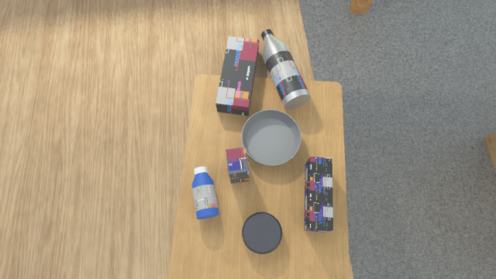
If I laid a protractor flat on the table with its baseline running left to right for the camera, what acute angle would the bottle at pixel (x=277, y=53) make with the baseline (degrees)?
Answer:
71 degrees
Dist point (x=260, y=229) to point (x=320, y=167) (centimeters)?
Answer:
18.1 cm
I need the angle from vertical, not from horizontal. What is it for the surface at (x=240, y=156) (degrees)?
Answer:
90 degrees
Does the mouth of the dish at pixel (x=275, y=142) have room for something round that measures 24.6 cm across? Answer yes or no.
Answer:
no
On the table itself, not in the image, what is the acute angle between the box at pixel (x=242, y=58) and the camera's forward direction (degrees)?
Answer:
8 degrees
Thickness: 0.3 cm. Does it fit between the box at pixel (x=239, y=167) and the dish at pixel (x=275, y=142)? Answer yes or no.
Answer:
yes
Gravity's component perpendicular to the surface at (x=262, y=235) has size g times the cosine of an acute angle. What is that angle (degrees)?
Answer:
0 degrees
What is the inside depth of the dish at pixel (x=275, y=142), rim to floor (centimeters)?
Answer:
2.8 cm
